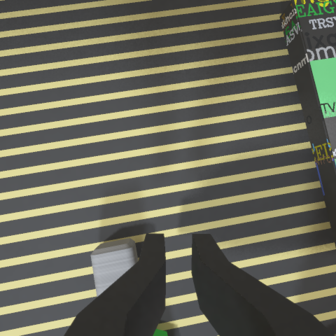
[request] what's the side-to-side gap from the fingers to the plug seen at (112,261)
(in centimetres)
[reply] left by 3.6 centimetres
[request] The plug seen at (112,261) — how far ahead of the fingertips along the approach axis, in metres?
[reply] around 0.011 metres
